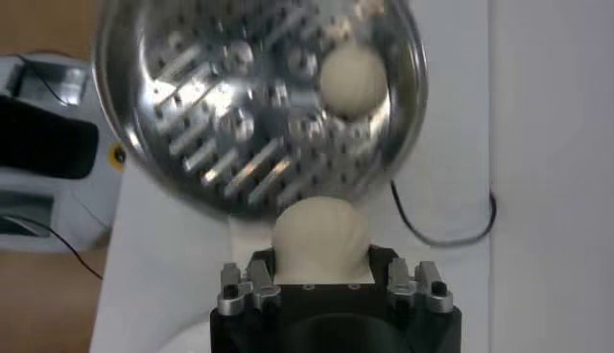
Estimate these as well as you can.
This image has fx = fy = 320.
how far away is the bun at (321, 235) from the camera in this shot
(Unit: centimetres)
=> 22 centimetres
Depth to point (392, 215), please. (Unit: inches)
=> 20 inches
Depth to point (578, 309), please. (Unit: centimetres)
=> 54 centimetres
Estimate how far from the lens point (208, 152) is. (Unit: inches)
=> 13 inches
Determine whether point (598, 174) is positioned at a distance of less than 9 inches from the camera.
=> No
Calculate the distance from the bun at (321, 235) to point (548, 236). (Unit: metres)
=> 0.53 metres
